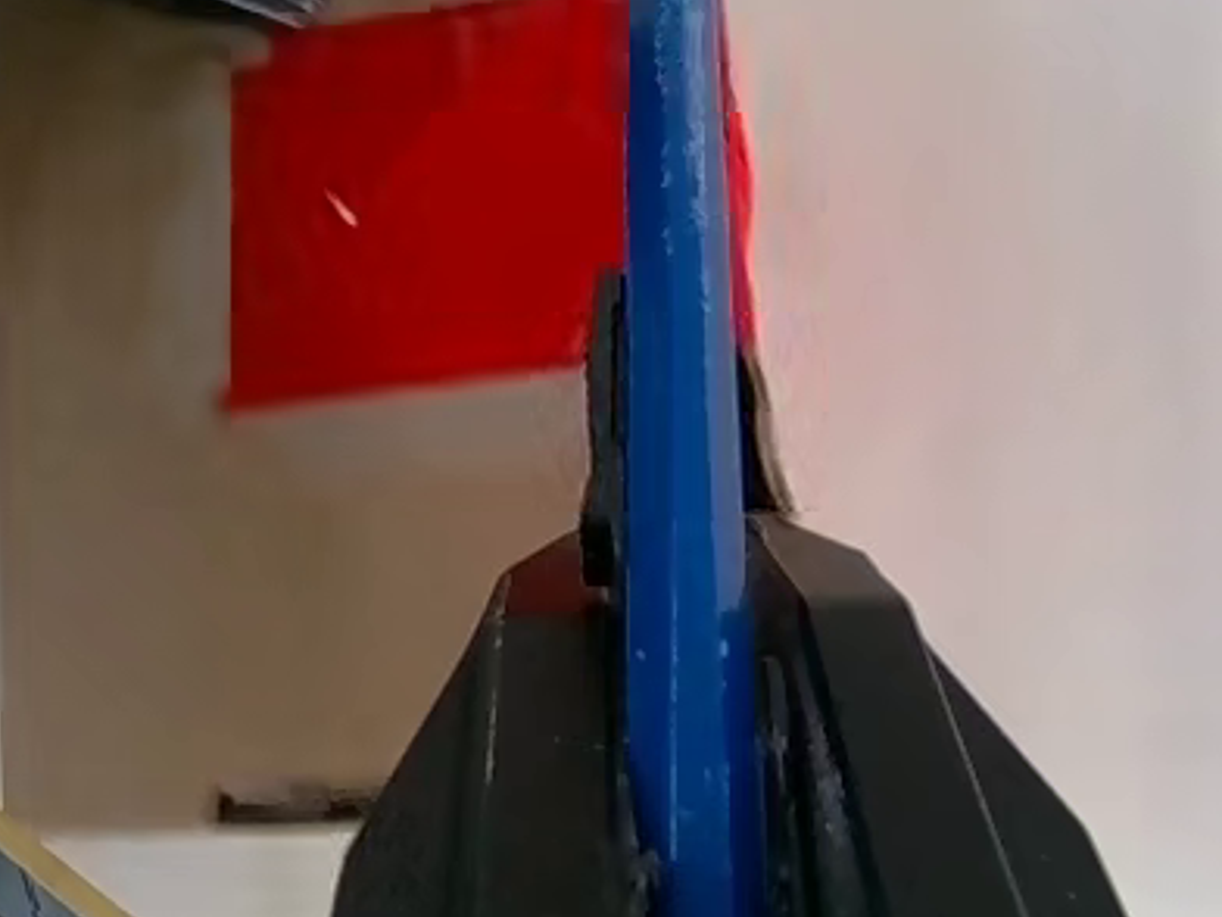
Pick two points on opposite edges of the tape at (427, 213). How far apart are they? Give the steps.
Actual size ≈ 4.4 cm
Endpoints: (427, 14), (427, 385)
Size in the image = 385 − 14 = 371 px
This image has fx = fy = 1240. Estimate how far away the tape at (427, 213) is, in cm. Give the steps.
Distance from the camera = focal length × actual size / size in the image = 1240 × 4.4 / 371 = 14.7 cm
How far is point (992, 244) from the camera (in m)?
0.20
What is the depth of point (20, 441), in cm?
14.3
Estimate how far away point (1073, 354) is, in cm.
19.4
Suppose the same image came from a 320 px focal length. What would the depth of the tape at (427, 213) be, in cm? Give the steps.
Distance from the camera = focal length × actual size / size in the image = 320 × 4.4 / 371 = 3.8 cm
